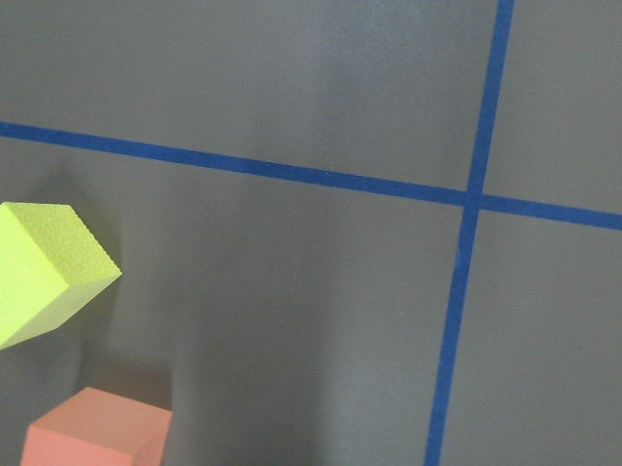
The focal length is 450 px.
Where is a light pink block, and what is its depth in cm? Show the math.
Pixel: (100, 427)
Edges: (29, 426), (168, 426)
Span in the image = 168 - 29 = 139 px
Real span ≈ 8.1 cm
Depth = focal length * real span / span in the image = 450 * 8.1 / 139 = 26.2 cm
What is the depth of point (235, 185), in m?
0.301
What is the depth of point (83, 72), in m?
0.307
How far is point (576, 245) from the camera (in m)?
0.285
